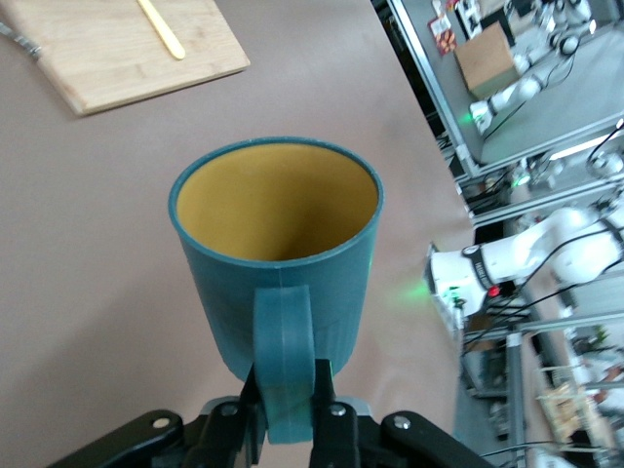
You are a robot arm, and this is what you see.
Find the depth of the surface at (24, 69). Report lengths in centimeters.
36.9 cm
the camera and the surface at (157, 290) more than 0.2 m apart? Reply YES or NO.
YES
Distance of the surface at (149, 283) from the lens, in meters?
0.403 m
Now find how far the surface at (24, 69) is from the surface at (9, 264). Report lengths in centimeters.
19.9 cm
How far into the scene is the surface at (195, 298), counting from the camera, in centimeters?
44.2 cm
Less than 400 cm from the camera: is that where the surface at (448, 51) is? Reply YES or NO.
YES
